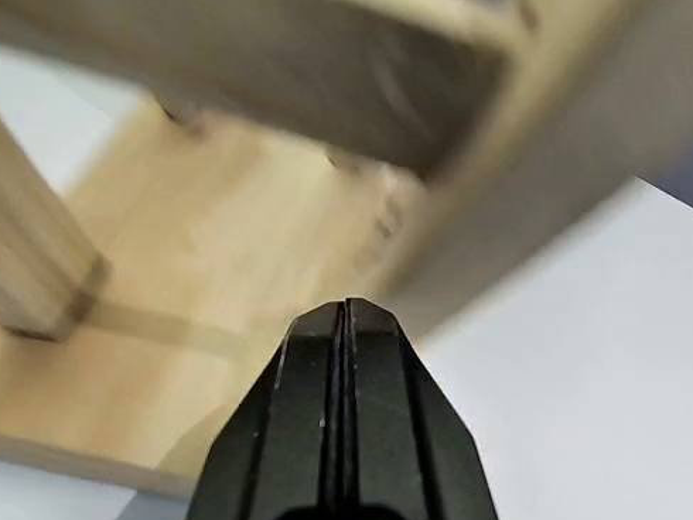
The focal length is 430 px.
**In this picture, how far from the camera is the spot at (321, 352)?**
approx. 7.0 centimeters

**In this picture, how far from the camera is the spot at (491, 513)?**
approx. 5.8 centimeters

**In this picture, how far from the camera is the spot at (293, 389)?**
approx. 6.4 centimeters

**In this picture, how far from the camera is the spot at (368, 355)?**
approx. 6.8 centimeters

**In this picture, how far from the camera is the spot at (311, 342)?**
approx. 7.2 centimeters

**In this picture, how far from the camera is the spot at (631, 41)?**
approx. 6.8 centimeters

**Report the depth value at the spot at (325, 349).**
approx. 7.1 centimeters

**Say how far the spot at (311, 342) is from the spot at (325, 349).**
approx. 0.3 centimeters

